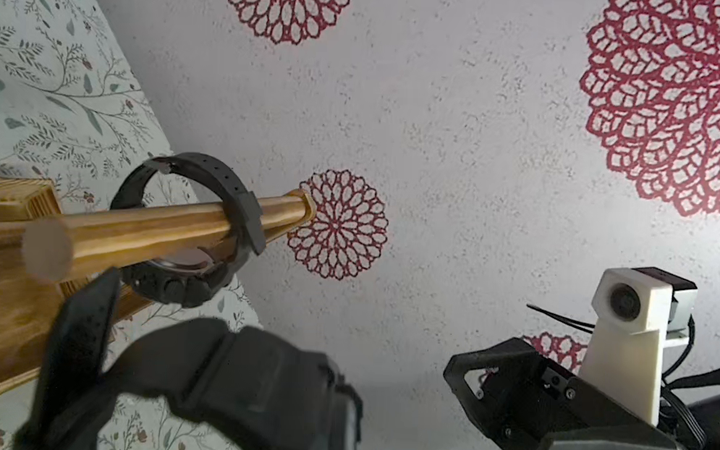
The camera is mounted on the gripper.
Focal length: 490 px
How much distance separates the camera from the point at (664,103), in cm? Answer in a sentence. The distance between the lens and the point at (664,103) is 69.0 cm.
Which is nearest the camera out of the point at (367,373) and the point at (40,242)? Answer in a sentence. Of the two, the point at (367,373) and the point at (40,242), the one nearest the camera is the point at (40,242).
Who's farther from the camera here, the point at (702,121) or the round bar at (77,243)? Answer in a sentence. Of the point at (702,121) and the round bar at (77,243), the one with the larger depth is the point at (702,121).
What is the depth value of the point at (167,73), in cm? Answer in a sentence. From the viewpoint of this photo, the point at (167,73) is 76.6 cm away.
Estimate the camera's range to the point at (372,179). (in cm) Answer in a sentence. The point at (372,179) has a depth from the camera of 76.6 cm.
